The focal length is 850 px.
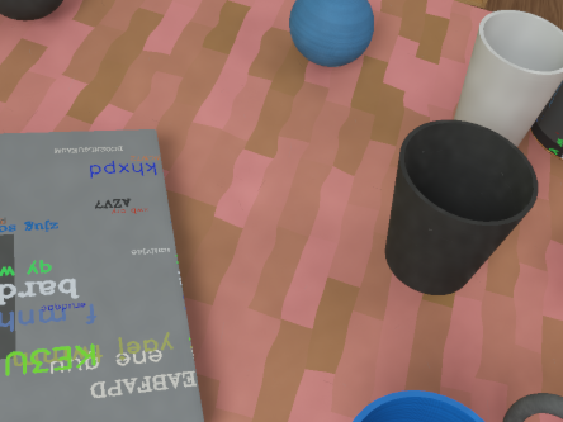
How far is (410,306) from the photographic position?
0.537 meters

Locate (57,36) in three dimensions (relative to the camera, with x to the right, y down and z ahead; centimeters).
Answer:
(-16.7, -13.1, 65.3)

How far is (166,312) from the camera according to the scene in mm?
475

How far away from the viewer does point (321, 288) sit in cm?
53.6

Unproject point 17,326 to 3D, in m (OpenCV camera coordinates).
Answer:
(-0.137, 0.060, 0.456)

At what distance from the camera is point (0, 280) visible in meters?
0.472

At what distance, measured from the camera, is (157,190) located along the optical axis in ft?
1.742

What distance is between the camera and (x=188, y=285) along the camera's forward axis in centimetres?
52.2

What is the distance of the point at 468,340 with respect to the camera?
527 millimetres

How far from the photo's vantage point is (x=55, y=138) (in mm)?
546

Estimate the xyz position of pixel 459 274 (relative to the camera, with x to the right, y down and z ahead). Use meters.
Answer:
(0.111, 0.039, 0.523)

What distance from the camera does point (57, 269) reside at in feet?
1.584
